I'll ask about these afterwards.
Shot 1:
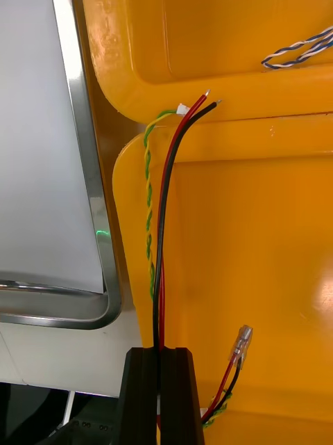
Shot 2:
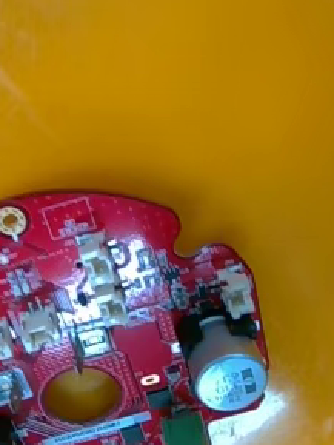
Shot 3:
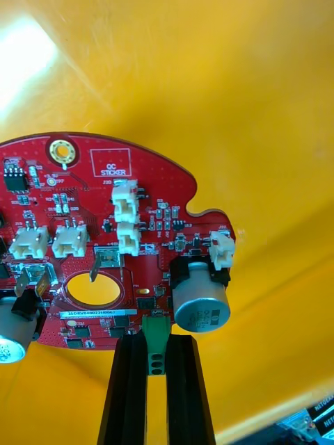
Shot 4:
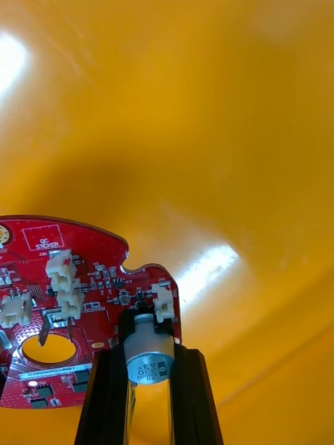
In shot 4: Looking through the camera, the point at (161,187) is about 6 inches away.
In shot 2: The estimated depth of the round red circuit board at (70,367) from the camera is 5 inches.
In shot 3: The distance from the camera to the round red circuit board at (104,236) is 4 inches.
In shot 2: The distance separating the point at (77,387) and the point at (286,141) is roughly 3 inches.
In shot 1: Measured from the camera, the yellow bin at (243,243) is 8 inches away.
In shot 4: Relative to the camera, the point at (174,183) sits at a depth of 6 inches.
